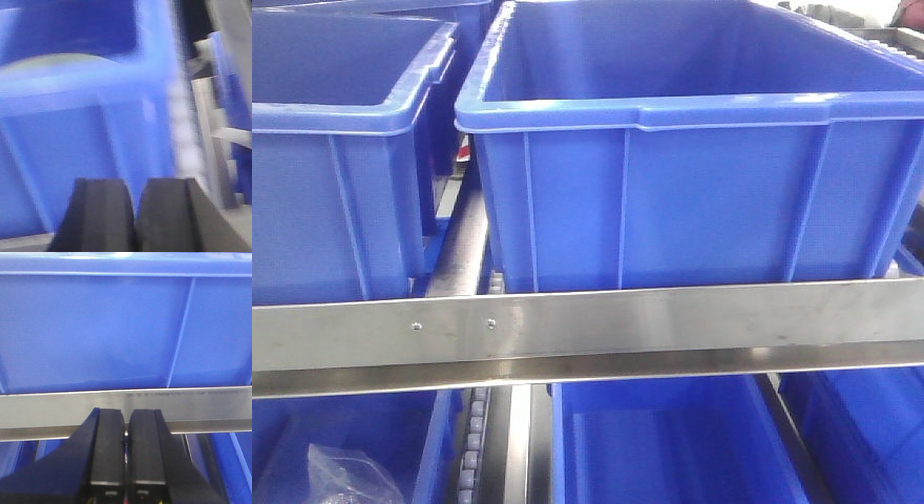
Query: What's the depth to point <73, 216>? Answer in mm.
Result: 101 mm.
Query: What is the depth value of point <46, 172>? Answer in mm.
Result: 319 mm.
Query: how far point <169, 61> from point <73, 216>
Answer in mm.
Result: 177 mm.
Query: In terms of distance from the camera, does point <100, 87> exceed point <112, 234>? Answer yes or no.
Result: Yes.
